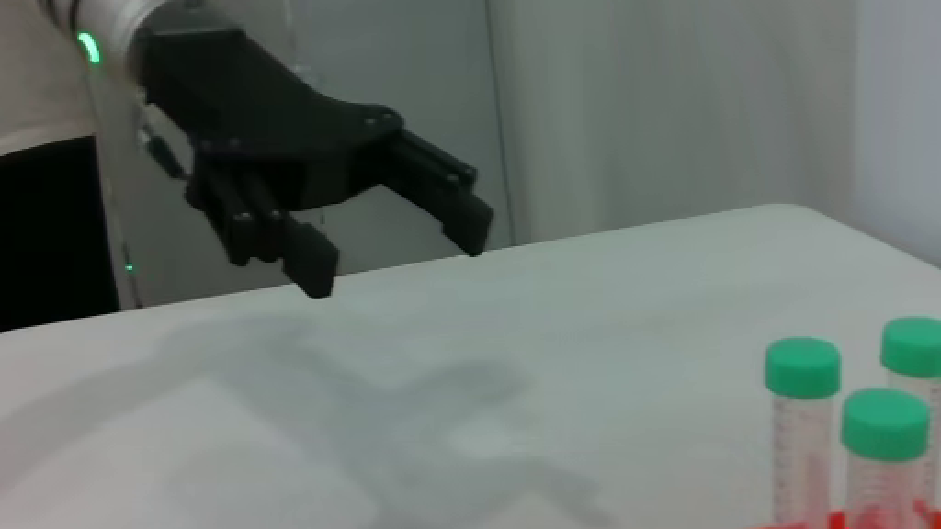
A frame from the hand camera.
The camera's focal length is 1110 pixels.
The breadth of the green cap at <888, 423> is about 2.0 cm.
